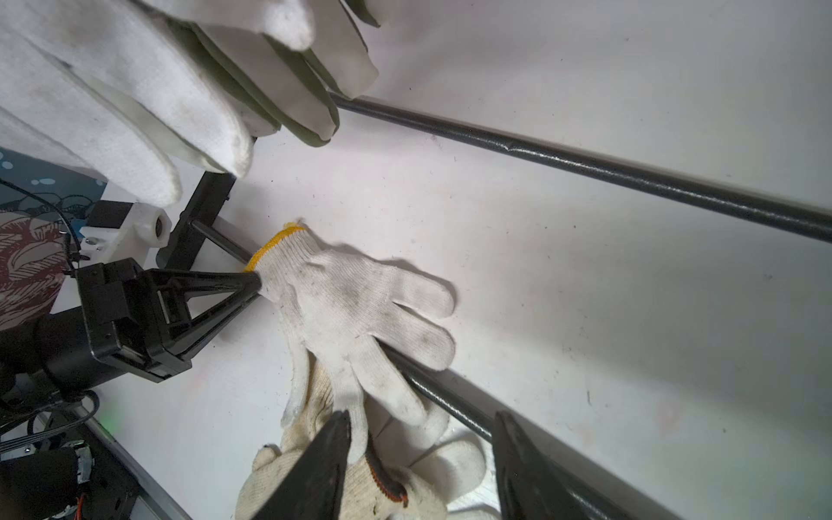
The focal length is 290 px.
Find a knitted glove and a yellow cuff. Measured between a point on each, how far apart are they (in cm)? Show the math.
Knitted glove: pixel (336, 293), depth ≈ 24.8 cm
Yellow cuff: pixel (290, 228), depth ≈ 29.3 cm
Difference in the image plane ≈ 8.1 cm
Depth difference = 29.3 - 24.8 = 4.5 cm
Total distance = sqrt(difference in the image plane^2 + depth difference^2) = sqrt(8.1^2 + 4.5^2) = 9.3 cm
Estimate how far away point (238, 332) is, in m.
0.311
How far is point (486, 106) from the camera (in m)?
0.262
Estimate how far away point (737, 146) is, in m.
0.191
